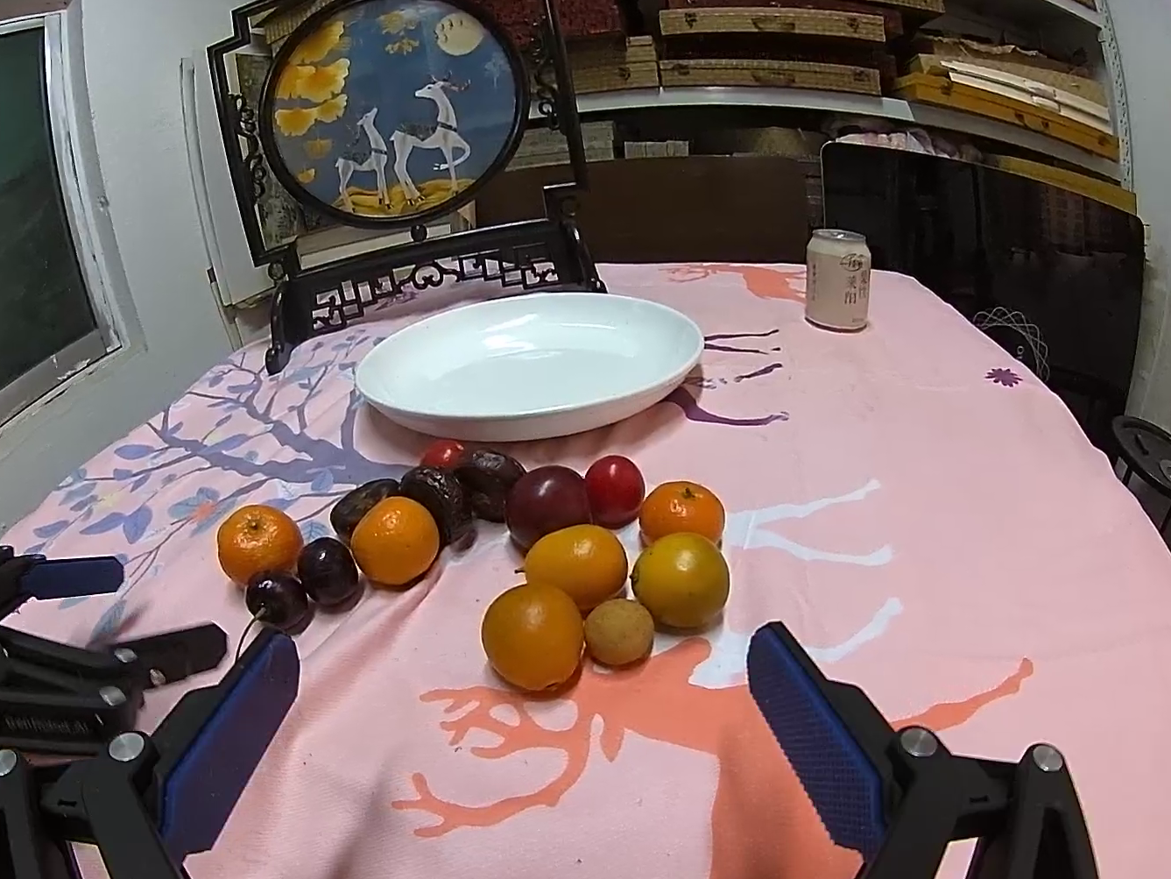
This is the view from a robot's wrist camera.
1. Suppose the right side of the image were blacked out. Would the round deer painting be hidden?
No.
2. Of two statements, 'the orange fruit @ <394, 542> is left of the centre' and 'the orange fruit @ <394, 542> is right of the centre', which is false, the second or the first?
The second.
